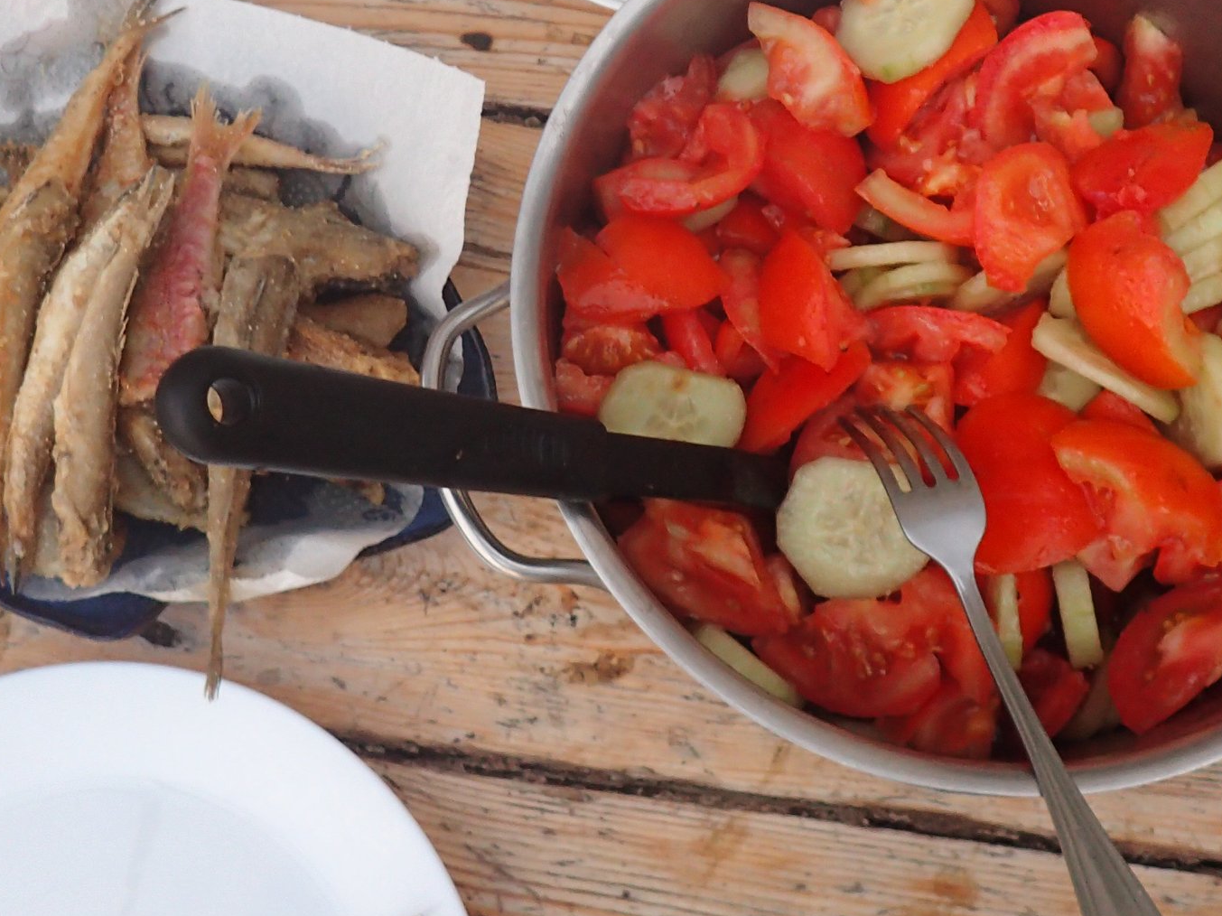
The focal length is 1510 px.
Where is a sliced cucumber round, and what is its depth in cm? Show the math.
Pixel: (676, 405)
Edges: (603, 398), (745, 414)
Apparent size = sqrt((745 - 603)**2 + (414 - 398)**2) = 143 px
True size ~ 4.4 cm
Distance from the camera = focal length * true size / apparent size = 1510 * 4.4 / 143 = 46.5 cm
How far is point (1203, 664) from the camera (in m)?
0.443
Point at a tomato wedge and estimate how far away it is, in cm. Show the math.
Pixel: (712, 567)
Edges: (632, 525), (802, 620)
Apparent size = sqrt((802 - 632)**2 + (620 - 525)**2) = 195 px
True size ~ 5.9 cm
Distance from the camera = focal length * true size / apparent size = 1510 * 5.9 / 195 = 45.7 cm
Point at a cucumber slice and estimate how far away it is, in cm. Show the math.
Pixel: (1100, 367)
Edges: (1034, 328), (1179, 412)
Apparent size = sqrt((1179 - 1034)**2 + (412 - 328)**2) = 168 px
True size ~ 5.1 cm
Distance from the camera = focal length * true size / apparent size = 1510 * 5.1 / 168 = 45.8 cm
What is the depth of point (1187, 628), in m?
0.445
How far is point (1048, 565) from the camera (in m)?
0.459
